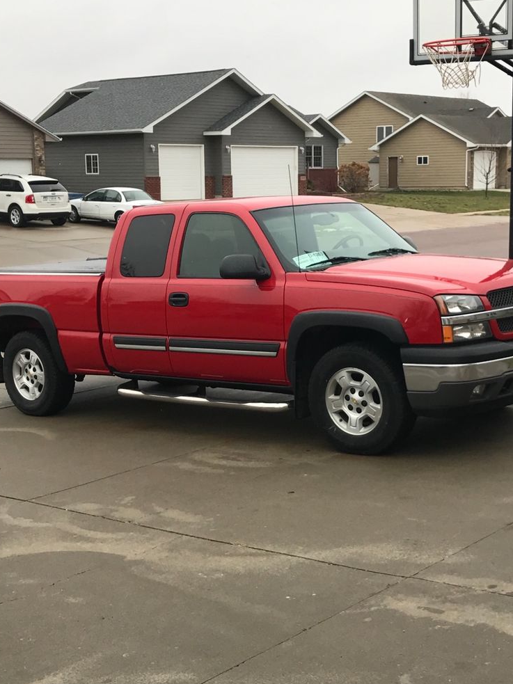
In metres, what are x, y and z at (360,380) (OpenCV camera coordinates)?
(0.73, 0.28, 7.68)

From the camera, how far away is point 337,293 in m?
7.64

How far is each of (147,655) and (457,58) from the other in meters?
13.2

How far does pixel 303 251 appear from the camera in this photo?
8.19 meters

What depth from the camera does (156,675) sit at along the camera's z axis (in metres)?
4.45

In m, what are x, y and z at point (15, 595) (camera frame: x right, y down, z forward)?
(-1.19, 1.25, 5.41)

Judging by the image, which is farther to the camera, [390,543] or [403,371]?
[403,371]

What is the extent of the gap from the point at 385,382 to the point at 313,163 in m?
53.4

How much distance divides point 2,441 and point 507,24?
33.0 ft

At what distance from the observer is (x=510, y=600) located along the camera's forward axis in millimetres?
5143

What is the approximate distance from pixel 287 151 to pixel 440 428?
4308cm

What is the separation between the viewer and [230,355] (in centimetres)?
819

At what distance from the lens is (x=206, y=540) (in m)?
6.13

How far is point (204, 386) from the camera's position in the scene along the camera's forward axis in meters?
8.82

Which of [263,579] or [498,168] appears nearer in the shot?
[263,579]

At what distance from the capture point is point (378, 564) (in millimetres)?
5660

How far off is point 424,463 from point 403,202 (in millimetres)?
45719

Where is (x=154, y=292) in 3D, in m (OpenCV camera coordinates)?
(-0.80, -0.39, 8.61)

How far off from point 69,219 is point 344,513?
120 ft

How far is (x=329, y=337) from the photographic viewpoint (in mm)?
7917

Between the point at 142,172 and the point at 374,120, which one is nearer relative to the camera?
the point at 142,172

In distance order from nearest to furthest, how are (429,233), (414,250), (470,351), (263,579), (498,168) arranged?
(263,579)
(470,351)
(414,250)
(429,233)
(498,168)

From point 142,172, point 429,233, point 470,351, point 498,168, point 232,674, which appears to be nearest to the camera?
point 232,674
